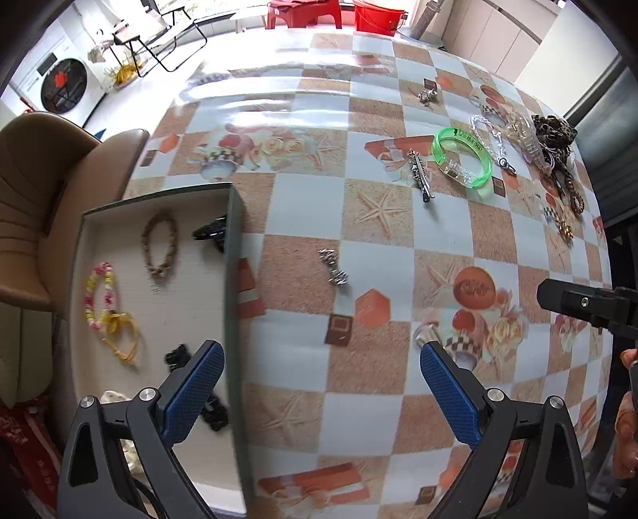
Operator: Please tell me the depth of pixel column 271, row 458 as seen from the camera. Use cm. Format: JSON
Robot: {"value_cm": 17.2}
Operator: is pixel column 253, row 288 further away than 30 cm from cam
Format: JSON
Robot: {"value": false}
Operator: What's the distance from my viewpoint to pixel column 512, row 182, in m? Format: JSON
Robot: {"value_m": 0.228}
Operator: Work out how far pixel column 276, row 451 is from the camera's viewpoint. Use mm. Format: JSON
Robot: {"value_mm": 174}
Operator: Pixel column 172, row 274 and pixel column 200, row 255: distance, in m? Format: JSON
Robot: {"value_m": 0.033}
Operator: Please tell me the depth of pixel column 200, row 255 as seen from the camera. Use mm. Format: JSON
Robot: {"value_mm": 202}
